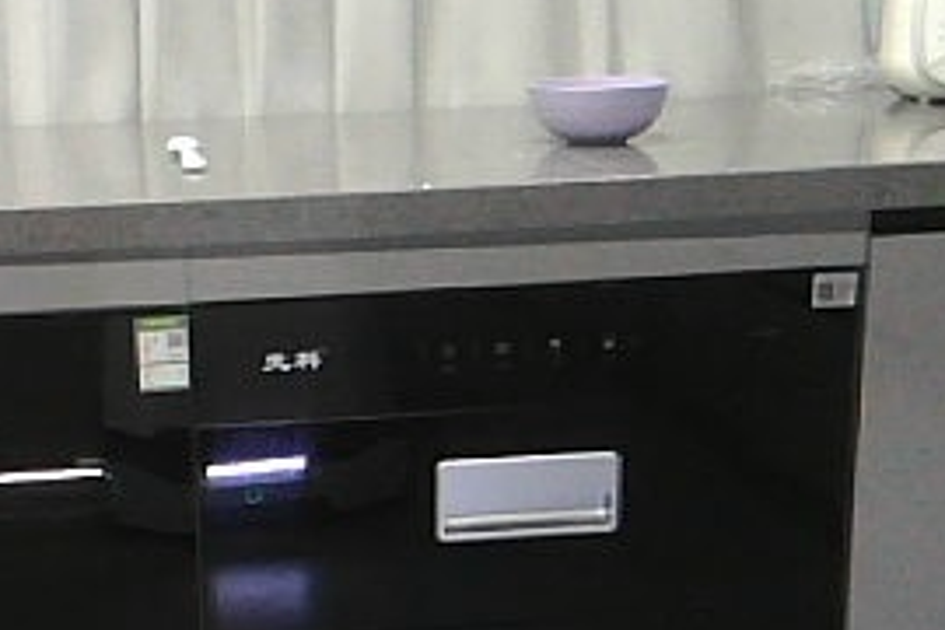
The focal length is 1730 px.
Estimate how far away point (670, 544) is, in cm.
154.5
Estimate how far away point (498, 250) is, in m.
1.459
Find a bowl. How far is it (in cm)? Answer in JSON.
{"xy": [586, 106], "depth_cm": 160.5}
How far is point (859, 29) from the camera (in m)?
2.069
